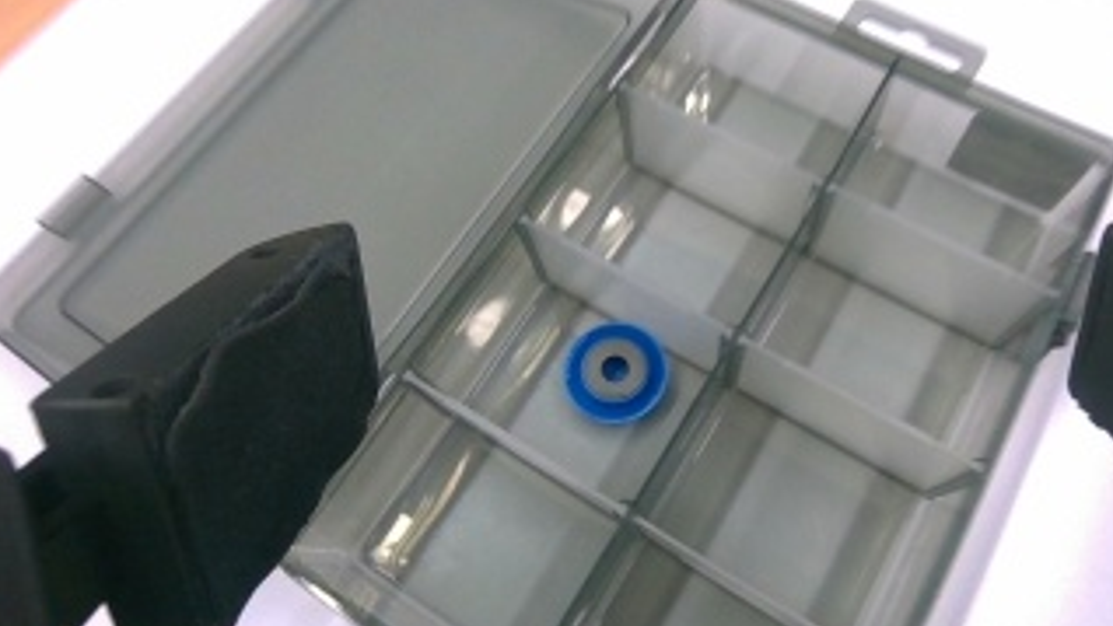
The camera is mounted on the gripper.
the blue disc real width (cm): 2.9
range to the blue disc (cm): 21.9
